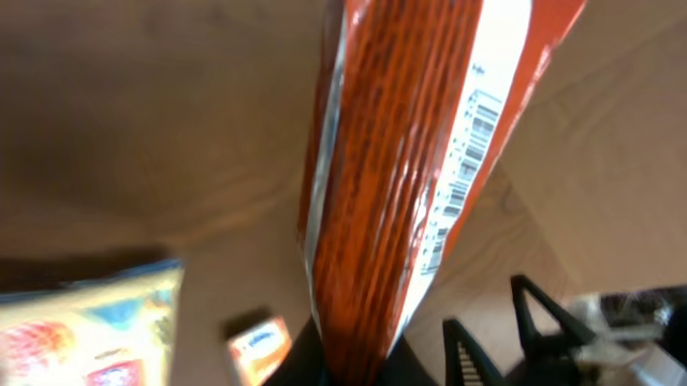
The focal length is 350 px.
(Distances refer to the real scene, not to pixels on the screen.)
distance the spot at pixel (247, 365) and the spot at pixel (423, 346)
9.6 inches
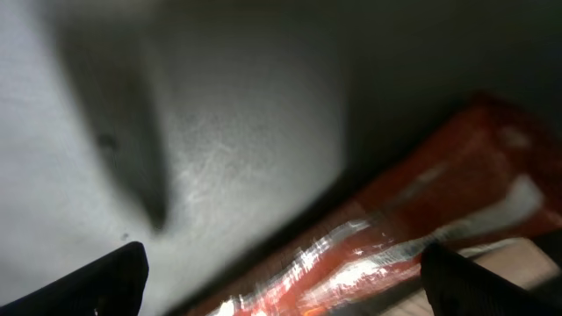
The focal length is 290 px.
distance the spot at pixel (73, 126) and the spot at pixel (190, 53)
1.6 inches
